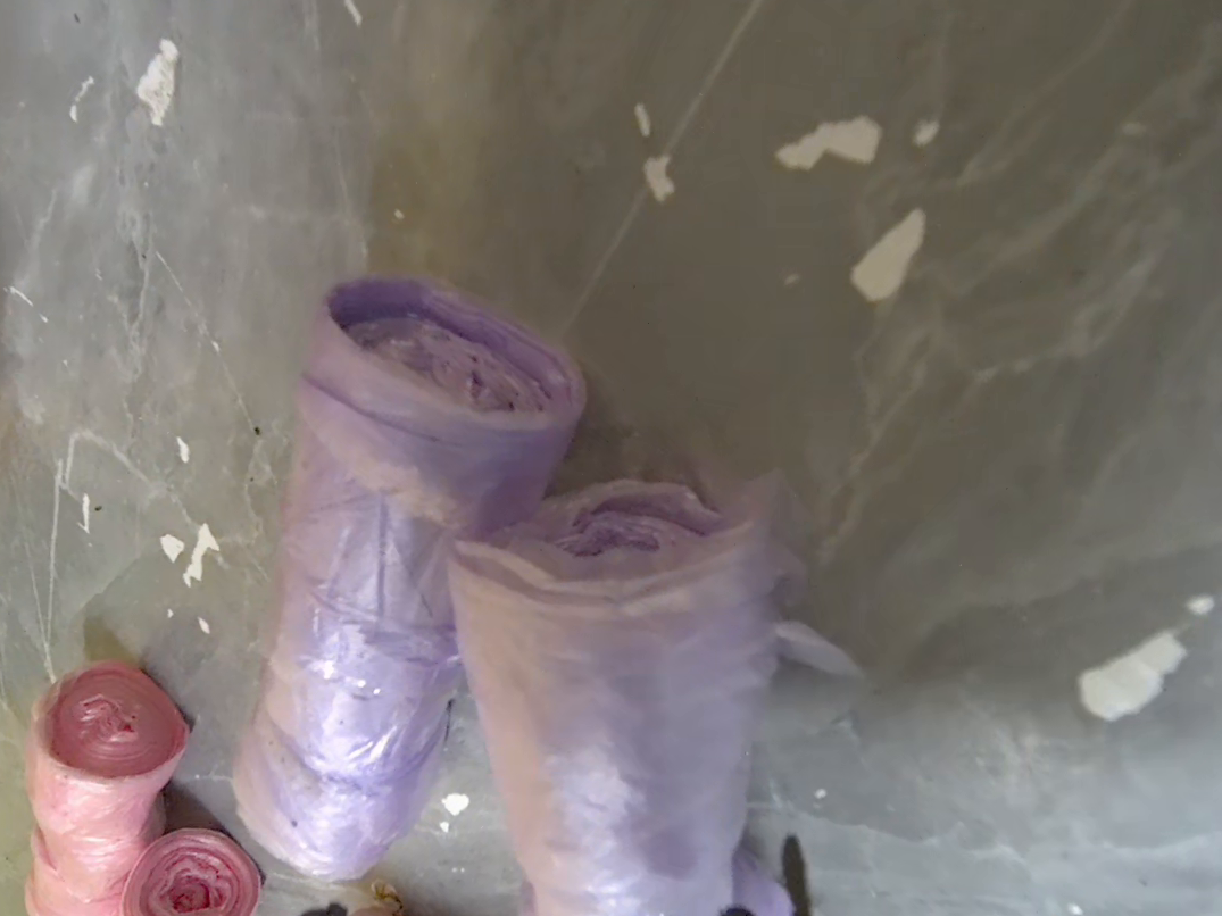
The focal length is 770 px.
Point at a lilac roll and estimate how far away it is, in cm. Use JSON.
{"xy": [435, 399], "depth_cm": 9.5}
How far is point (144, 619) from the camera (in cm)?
22.0
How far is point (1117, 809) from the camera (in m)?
0.097
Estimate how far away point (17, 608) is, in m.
0.268
